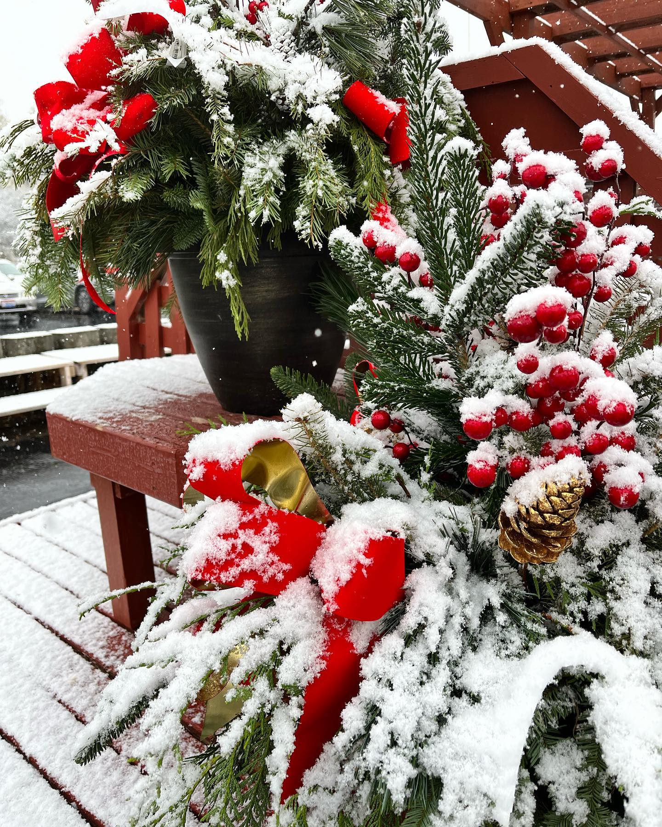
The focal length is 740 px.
**Question:** Wider than 100 mm? I mean the snow-covered bow at (291, 558).
a. No
b. Yes
**Answer:** b

**Question:** Wider than 200 mm? I mean the black planter pot at (267, 326).
a. Yes
b. No
**Answer:** a

